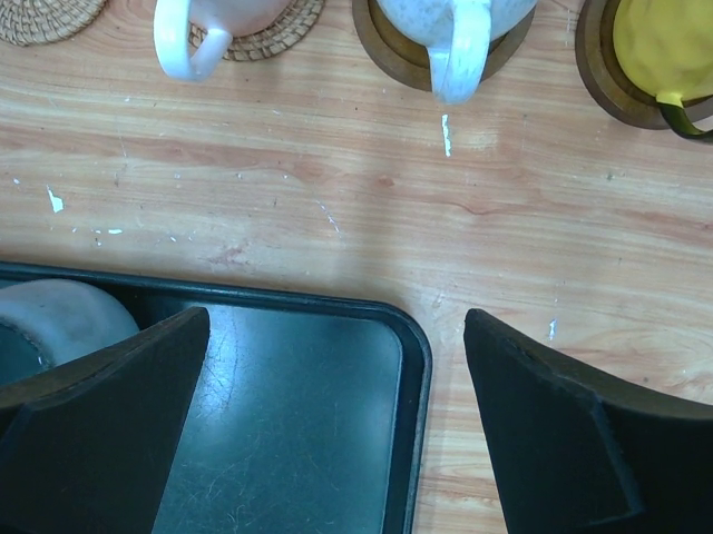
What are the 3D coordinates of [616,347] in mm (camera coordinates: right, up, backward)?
(172, -55, -281)

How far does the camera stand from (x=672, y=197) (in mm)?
274

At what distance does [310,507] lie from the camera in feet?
0.94

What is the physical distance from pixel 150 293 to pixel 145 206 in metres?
0.06

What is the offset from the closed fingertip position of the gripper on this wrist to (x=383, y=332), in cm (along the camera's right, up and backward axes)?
(2.6, -2.4, -13.0)

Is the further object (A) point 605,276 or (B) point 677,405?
(A) point 605,276

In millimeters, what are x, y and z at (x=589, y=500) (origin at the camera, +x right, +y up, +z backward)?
(40, -40, -73)

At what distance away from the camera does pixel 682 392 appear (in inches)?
11.13

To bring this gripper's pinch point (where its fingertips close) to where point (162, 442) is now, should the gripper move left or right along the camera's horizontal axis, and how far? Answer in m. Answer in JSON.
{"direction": "left", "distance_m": 0.045}

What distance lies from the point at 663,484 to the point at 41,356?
0.24 meters

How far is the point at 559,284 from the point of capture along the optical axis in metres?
0.28

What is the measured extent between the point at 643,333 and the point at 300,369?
22.5 cm

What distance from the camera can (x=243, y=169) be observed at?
27.3 cm

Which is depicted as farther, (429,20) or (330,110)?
(330,110)

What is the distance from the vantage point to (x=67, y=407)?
78 millimetres

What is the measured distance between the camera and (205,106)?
27.1 centimetres

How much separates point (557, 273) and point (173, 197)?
0.822 feet

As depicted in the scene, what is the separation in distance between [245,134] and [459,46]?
0.14 meters

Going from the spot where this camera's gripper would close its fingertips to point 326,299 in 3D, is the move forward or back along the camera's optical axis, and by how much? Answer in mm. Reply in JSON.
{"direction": "forward", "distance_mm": 106}

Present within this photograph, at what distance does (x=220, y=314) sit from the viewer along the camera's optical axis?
0.28m

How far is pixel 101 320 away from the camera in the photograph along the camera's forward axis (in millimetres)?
241

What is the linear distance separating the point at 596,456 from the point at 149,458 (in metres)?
0.10

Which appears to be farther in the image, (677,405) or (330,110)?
(330,110)

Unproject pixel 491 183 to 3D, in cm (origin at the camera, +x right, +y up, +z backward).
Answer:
(8.8, 5.1, -27.4)

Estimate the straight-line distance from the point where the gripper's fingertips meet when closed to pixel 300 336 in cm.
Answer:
13.6

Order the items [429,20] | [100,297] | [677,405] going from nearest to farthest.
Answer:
1. [677,405]
2. [429,20]
3. [100,297]

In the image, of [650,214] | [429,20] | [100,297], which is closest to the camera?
[429,20]
